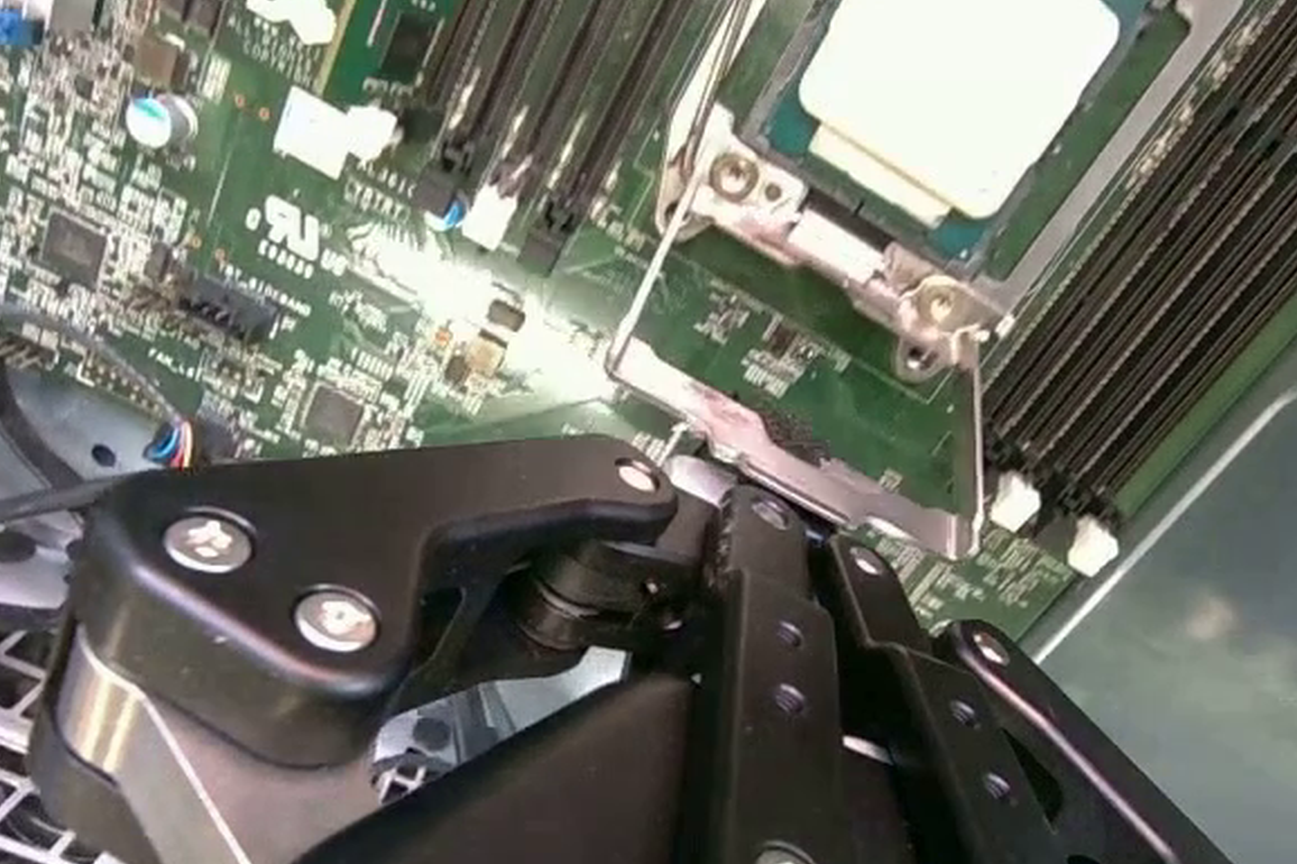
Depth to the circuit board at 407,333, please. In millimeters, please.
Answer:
It's roughly 183 millimeters from the lens.
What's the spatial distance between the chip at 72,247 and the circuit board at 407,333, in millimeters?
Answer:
It's about 68 millimeters.
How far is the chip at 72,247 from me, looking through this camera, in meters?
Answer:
Estimated at 0.176 meters.
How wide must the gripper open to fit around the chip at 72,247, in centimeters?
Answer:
About 1.2 centimeters.
